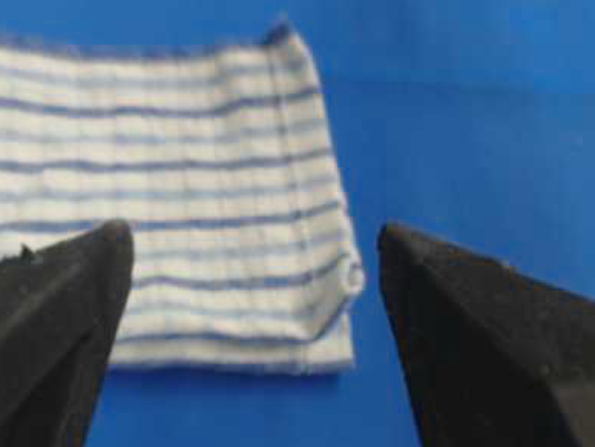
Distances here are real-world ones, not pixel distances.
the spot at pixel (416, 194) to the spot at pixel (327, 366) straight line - 9.1 centimeters
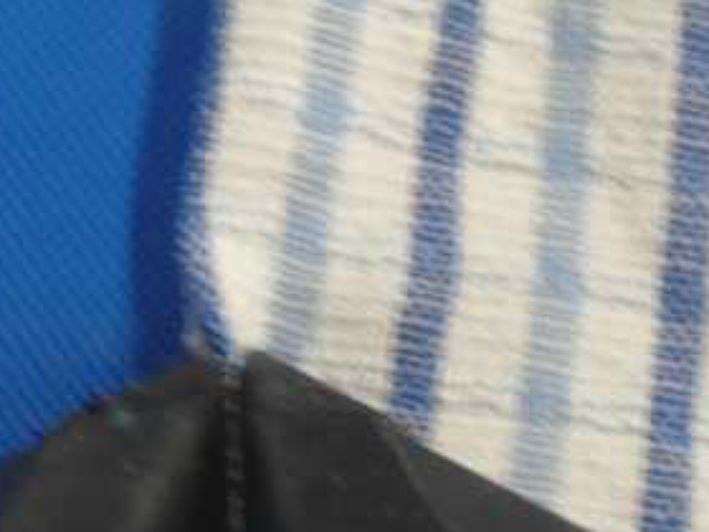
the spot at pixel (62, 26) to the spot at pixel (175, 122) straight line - 1.6 centimeters
